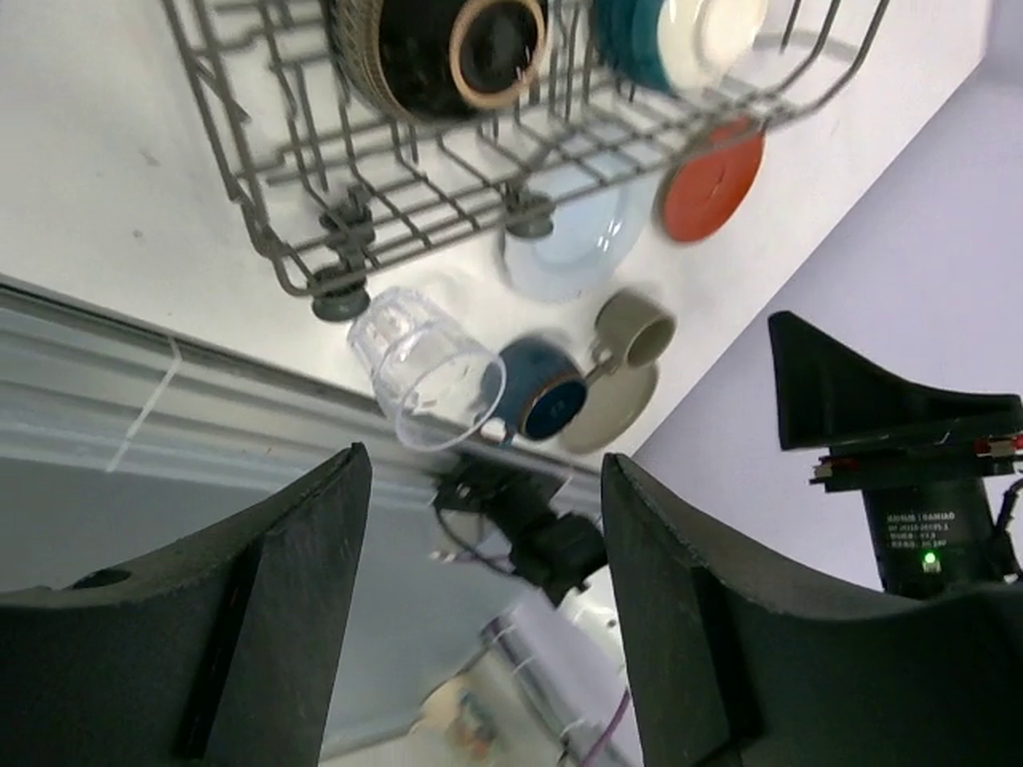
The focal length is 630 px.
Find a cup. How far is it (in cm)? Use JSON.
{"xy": [545, 392], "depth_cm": 52.0}
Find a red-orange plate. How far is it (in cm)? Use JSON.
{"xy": [708, 187], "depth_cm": 56.8}
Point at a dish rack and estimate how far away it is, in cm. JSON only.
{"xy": [346, 192], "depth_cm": 36.7}
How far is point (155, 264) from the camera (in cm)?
33.2
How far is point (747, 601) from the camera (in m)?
0.06
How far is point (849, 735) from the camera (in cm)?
4.7
